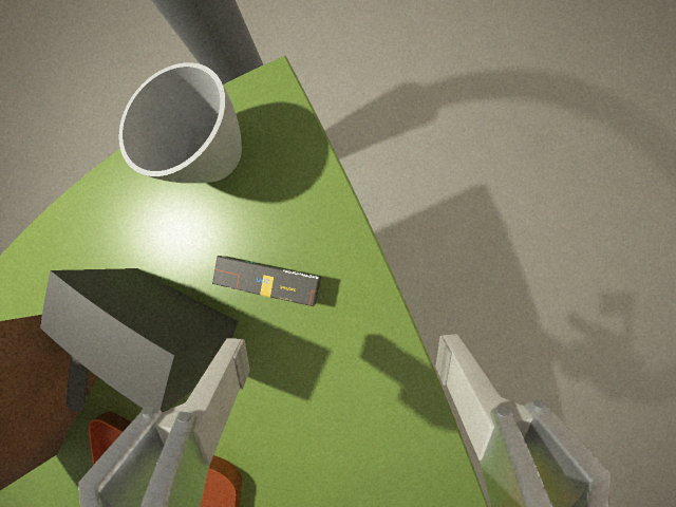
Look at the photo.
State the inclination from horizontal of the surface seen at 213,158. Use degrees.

83

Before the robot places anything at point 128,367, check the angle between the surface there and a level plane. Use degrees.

0

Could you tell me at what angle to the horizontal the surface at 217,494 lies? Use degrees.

0

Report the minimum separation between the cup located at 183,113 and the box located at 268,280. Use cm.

5

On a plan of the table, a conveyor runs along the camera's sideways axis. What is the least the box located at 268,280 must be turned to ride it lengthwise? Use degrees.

11

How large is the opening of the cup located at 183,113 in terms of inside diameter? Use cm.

7

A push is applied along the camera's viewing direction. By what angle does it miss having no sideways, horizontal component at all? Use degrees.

2

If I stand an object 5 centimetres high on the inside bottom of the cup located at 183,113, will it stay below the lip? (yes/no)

Yes

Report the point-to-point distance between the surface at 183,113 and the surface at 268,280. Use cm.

15

